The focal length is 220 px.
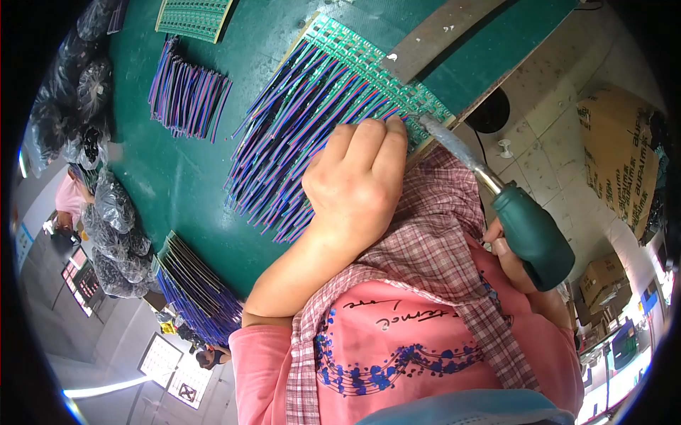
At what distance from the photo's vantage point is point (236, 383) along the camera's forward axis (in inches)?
7.07

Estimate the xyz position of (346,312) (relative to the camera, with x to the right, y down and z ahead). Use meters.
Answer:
(-0.001, 0.097, 0.203)

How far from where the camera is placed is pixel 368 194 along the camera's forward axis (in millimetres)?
142

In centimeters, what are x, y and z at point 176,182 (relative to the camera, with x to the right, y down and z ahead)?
(-32.9, -6.3, 32.0)

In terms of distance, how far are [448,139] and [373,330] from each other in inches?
7.00

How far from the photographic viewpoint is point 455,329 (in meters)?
0.152

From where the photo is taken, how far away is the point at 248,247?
0.369 m

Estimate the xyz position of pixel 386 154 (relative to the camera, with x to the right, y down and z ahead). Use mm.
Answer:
(27, -42, 144)

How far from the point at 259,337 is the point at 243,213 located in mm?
182

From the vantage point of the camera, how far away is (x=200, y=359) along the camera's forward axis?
158.2cm

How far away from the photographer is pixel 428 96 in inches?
6.55

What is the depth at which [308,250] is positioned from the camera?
0.217m

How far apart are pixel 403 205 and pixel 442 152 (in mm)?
127

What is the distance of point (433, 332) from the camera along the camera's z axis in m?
0.159

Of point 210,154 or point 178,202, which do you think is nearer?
point 210,154

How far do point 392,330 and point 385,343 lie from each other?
14mm

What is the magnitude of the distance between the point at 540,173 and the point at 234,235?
4.438ft

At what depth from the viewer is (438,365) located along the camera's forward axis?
5.13 inches

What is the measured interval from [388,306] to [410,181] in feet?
0.648
